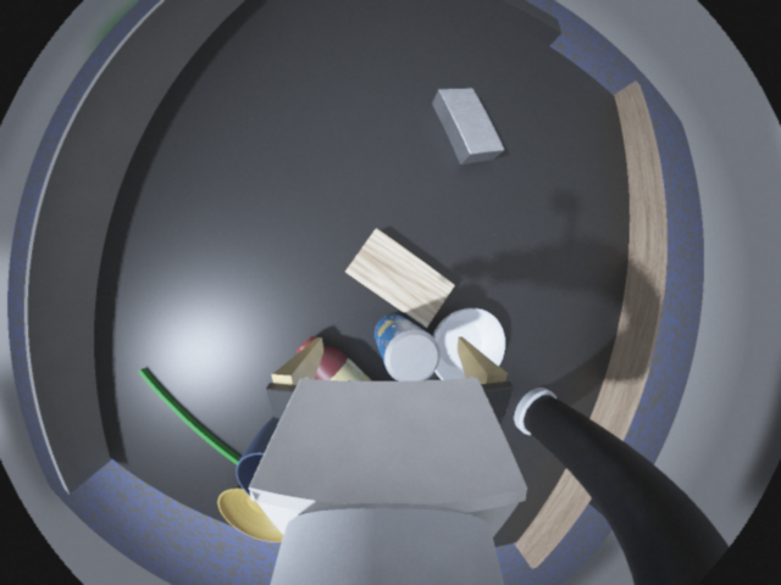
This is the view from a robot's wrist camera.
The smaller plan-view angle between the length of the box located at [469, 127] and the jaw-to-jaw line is 72°.
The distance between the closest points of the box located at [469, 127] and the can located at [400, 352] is 0.254 m.
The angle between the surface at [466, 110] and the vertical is 90°.
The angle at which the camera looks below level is 82°.
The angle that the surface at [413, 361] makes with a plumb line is 90°.
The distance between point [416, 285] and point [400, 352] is 0.130 m.
